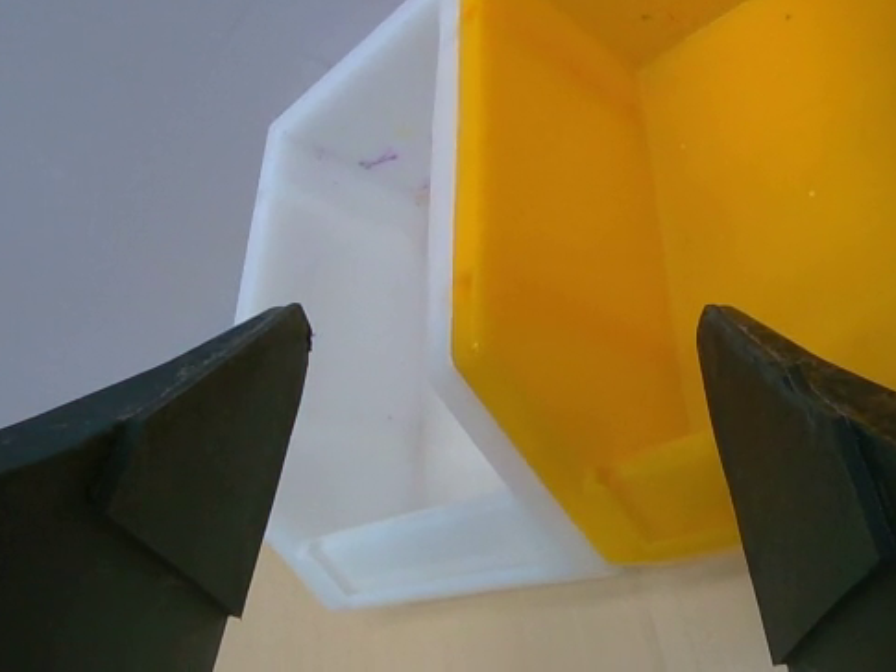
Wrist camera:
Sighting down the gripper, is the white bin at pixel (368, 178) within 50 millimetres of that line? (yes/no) No.
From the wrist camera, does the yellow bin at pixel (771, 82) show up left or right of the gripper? From what I can see, right.
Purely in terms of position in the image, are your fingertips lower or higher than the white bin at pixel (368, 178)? The fingertips are lower in the image.
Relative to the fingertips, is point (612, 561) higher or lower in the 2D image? In the 2D image, point (612, 561) appears lower than the fingertips.
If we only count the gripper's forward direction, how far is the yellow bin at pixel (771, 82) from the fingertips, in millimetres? 94 millimetres forward.
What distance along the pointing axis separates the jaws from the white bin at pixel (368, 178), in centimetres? Around 13.7 centimetres forward.
